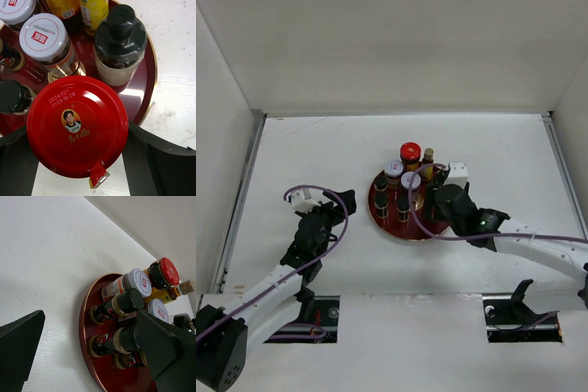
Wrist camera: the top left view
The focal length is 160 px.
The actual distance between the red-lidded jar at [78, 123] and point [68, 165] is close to 0.026 meters.
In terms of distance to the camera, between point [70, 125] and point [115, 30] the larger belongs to point [115, 30].
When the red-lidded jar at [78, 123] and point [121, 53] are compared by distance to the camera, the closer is the red-lidded jar at [78, 123].
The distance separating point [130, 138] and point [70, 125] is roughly 0.042 meters.
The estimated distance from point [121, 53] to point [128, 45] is 0.010 meters.
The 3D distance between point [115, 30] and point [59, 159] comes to 0.117 meters.
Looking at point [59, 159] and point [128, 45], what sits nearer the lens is point [59, 159].
